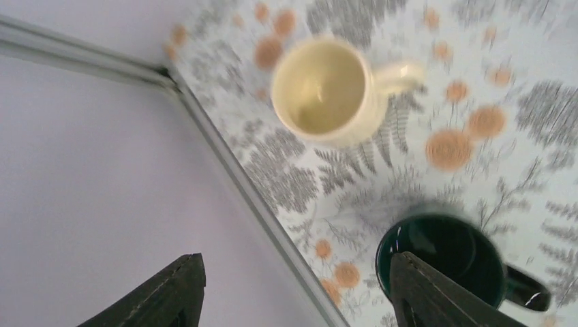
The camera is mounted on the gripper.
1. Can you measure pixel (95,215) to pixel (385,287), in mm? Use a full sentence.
The distance separating pixel (95,215) and pixel (385,287) is roughly 261mm.
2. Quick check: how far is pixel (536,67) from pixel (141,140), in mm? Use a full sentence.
Measured in 3D, the distance from pixel (536,67) to pixel (141,140) is 427mm.
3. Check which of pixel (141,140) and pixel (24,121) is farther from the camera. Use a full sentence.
Of pixel (141,140) and pixel (24,121), the one with the larger depth is pixel (141,140).
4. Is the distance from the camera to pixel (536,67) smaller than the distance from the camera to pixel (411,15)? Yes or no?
Yes.
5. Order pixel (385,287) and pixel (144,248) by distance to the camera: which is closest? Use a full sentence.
Between pixel (385,287) and pixel (144,248), the one more in the foreground is pixel (385,287).
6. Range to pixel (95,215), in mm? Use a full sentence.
Pixel (95,215) lies at roughly 264mm from the camera.
